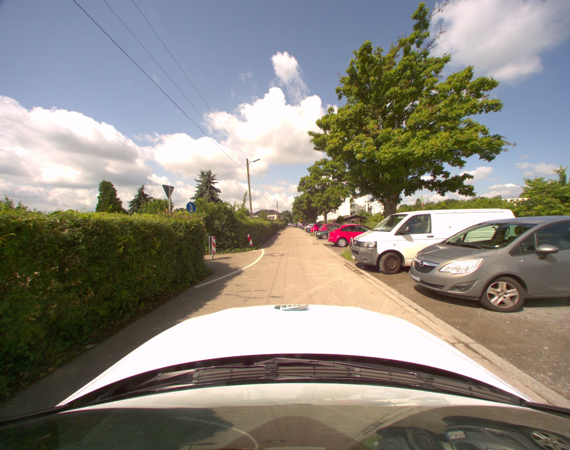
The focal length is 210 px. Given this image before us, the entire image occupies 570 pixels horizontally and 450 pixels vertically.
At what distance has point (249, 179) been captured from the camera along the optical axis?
19.7 m

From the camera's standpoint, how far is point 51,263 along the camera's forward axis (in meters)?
2.42

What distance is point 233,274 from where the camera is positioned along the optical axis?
673cm

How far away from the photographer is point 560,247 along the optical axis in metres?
3.58

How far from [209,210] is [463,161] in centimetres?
1128

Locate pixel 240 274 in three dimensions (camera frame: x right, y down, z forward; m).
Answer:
(-1.55, 1.59, 6.80)

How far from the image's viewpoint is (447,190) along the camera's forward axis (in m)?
9.66

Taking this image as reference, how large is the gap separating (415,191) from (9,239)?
39.9ft

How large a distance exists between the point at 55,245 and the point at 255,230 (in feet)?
40.3

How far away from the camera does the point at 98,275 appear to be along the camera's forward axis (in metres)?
3.02

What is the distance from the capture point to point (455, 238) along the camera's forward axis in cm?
523

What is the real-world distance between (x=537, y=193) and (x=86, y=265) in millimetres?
20216

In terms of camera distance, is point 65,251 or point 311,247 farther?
point 311,247

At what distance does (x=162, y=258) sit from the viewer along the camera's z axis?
436 cm

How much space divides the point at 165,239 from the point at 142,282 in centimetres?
89

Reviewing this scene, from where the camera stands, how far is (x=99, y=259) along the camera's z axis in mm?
3072

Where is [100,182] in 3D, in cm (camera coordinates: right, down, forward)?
(-4124, -899, 4655)

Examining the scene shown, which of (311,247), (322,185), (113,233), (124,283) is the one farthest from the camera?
(322,185)

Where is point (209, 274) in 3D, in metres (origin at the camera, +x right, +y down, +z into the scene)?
(-2.45, 1.55, 6.62)

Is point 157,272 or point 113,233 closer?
point 113,233

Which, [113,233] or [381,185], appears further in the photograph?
[381,185]

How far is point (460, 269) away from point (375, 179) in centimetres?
617

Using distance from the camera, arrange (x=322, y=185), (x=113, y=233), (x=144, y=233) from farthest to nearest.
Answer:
(x=322, y=185) > (x=144, y=233) > (x=113, y=233)
